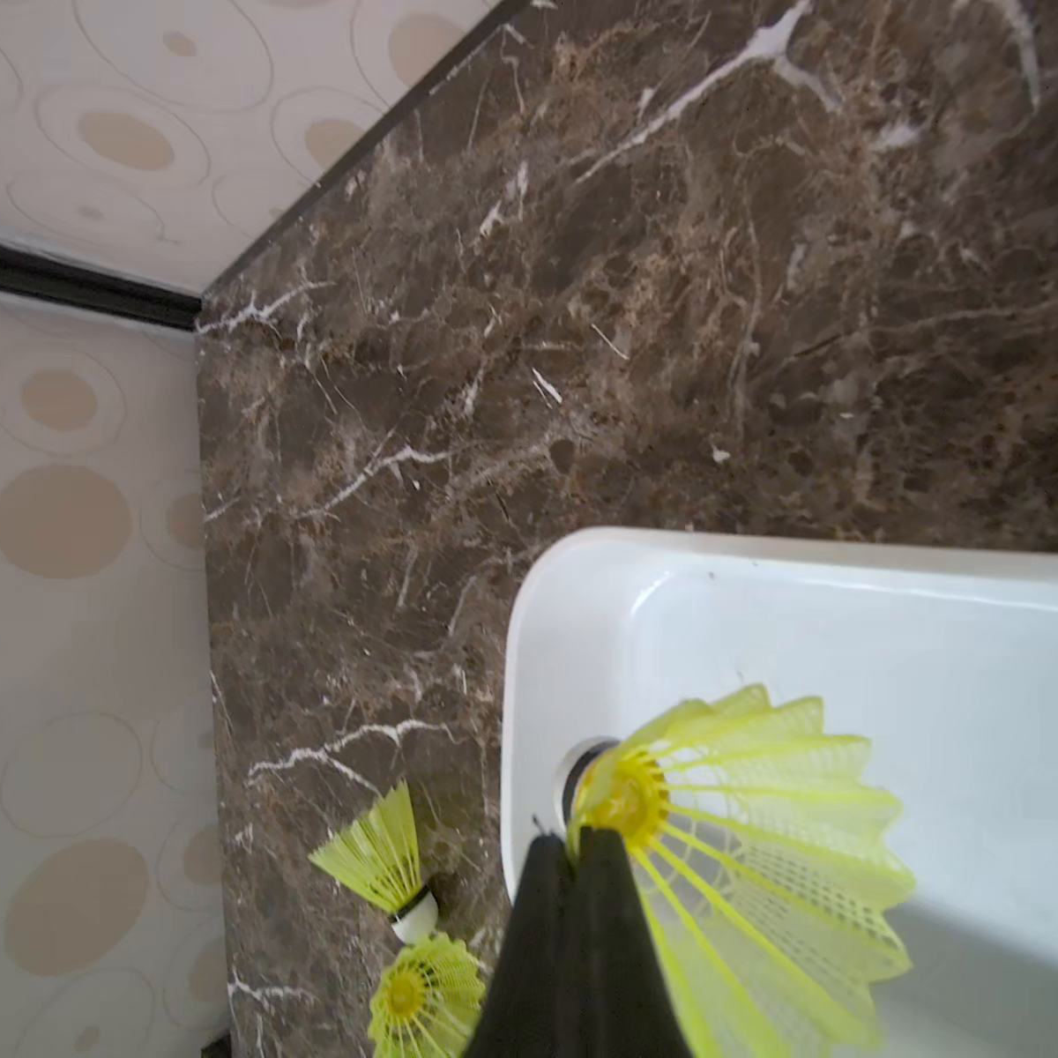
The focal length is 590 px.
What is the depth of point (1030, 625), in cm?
17.7
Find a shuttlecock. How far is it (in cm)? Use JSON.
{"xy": [370, 853], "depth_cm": 33.9}
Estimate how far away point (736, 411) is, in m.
0.240
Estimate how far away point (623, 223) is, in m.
0.274
